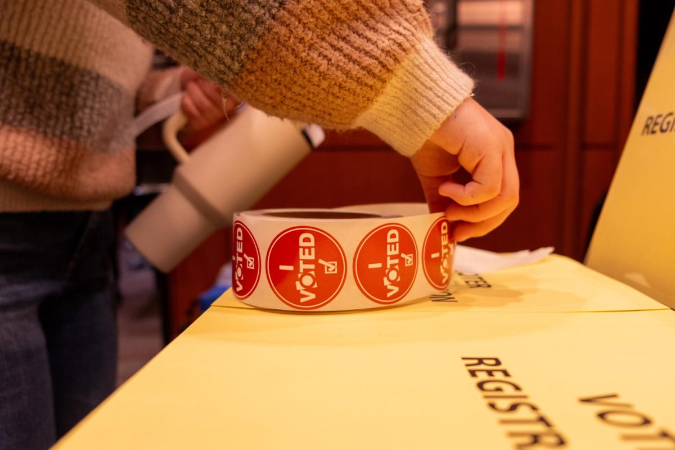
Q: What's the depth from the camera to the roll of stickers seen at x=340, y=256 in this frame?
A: 44.4 centimetres
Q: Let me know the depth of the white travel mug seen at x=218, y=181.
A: 63.8 centimetres
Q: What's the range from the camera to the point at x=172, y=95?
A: 66.9 centimetres
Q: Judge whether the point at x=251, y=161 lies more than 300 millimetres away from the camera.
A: Yes
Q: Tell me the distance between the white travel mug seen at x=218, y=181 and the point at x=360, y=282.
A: 24.4 centimetres
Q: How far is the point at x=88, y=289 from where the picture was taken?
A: 61.3 centimetres
